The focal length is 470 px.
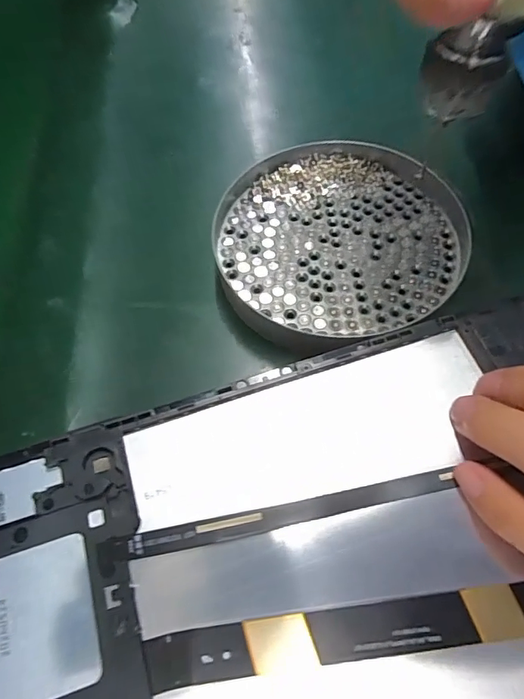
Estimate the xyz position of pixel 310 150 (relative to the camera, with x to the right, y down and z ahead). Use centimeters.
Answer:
(2.5, -10.2, 24.2)

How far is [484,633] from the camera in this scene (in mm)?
136

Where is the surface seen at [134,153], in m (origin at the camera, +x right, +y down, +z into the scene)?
(-0.073, -0.113, 0.273)

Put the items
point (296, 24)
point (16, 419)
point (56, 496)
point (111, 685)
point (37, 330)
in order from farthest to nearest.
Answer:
point (296, 24)
point (37, 330)
point (16, 419)
point (56, 496)
point (111, 685)

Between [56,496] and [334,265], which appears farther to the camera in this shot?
[334,265]

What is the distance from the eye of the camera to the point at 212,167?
27.1 centimetres

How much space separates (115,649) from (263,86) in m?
0.307

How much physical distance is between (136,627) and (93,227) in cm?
18.6

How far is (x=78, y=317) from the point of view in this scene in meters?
0.218

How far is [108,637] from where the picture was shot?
0.448 feet

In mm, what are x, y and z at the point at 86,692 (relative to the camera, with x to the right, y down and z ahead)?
(-49, 95, 131)

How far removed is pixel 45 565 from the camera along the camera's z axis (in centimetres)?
14.7

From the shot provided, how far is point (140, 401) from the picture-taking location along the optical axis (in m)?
0.201

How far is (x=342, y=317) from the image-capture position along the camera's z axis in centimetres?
20.3

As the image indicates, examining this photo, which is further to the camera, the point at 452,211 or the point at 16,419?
the point at 452,211

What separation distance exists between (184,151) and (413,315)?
0.167 metres

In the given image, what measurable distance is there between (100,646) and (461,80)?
20.5 centimetres

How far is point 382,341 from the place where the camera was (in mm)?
180

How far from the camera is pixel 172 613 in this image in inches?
5.49

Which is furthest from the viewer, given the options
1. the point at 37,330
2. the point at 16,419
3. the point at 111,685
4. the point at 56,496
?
the point at 37,330

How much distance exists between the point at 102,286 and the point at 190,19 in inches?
8.99

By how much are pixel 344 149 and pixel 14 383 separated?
7.57 inches
